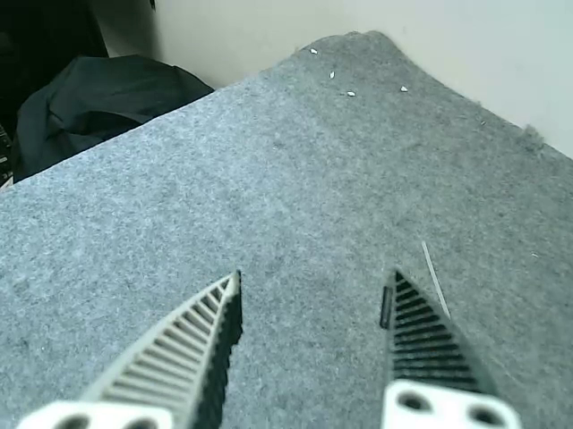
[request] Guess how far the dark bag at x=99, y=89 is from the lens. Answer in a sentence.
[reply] The camera is 66.7 centimetres from the dark bag at x=99, y=89.
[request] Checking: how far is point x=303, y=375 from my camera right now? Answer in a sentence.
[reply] Point x=303, y=375 sits about 29.2 centimetres away.
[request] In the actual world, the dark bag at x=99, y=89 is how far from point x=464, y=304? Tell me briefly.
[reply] 62.8 centimetres or so.
